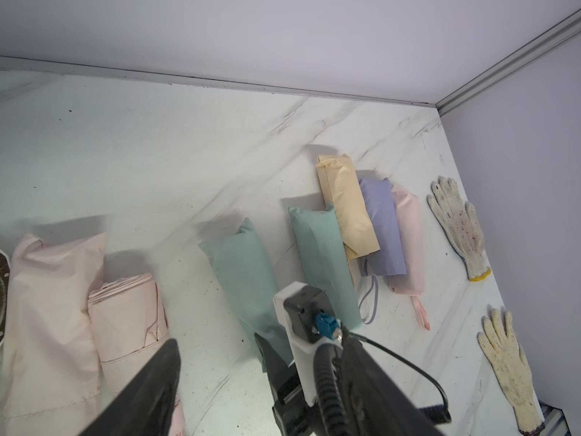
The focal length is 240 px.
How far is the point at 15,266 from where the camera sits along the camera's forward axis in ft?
0.659

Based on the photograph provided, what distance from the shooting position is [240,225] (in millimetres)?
348

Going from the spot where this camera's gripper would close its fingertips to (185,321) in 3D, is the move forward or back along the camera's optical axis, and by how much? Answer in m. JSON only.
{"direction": "forward", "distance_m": 0.192}

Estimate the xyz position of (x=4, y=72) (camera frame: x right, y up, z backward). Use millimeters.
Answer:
(-332, 159, -247)

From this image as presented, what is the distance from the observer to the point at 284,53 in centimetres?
39.4

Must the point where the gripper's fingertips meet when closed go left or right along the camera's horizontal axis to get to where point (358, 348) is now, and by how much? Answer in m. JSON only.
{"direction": "right", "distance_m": 0.033}

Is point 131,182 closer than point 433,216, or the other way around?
point 131,182

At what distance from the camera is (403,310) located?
18.31 inches

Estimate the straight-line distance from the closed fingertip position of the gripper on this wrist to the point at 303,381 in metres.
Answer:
0.149

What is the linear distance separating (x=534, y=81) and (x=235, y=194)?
2.250ft

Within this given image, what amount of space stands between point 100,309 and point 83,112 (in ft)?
0.745

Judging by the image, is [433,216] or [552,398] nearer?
[433,216]

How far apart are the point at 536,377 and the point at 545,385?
0.67 inches

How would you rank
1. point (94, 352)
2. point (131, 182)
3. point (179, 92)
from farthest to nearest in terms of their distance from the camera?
point (179, 92) → point (131, 182) → point (94, 352)

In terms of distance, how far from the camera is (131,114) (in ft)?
1.008

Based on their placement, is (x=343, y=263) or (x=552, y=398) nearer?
(x=343, y=263)

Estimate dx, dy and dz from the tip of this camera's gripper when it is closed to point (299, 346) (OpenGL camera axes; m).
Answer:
(0.016, -0.052, -0.115)

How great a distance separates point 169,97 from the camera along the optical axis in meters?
0.338

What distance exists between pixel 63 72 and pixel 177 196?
0.201 meters

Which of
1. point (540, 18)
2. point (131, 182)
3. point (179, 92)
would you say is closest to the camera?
point (131, 182)

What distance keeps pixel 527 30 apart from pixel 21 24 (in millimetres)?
823

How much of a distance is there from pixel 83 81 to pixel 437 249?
2.202ft

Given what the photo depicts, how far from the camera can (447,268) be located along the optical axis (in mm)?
554

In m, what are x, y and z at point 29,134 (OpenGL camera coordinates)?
(-0.298, 0.089, -0.248)

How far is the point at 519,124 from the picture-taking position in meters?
0.607

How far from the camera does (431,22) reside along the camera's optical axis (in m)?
0.430

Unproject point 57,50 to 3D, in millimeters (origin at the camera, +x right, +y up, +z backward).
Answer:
(-293, 197, -275)
